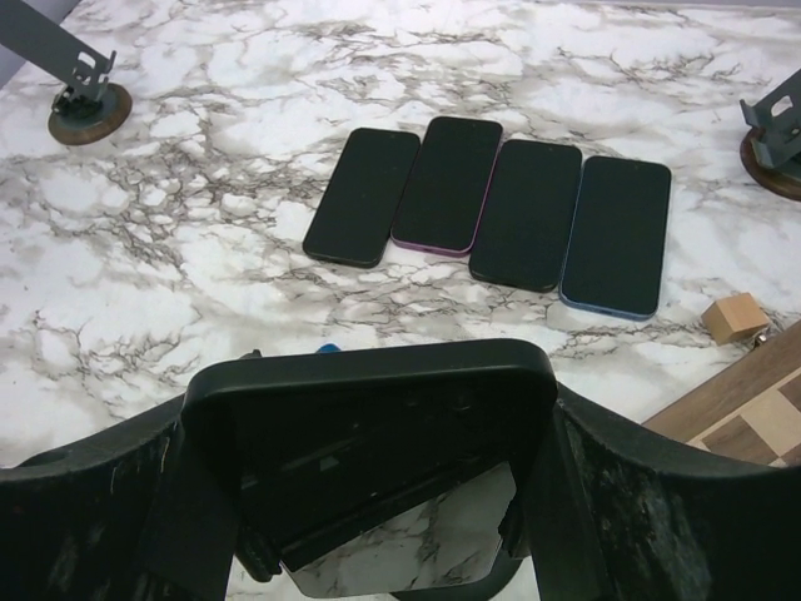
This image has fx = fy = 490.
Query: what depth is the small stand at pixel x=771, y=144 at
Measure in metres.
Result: It's 0.381 m away.
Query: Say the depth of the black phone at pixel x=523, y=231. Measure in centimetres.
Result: 39.9 cm.
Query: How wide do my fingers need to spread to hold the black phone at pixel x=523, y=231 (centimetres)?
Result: 7.0 cm, roughly.
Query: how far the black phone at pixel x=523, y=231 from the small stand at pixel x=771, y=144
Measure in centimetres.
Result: Somewhere around 20.3 cm.
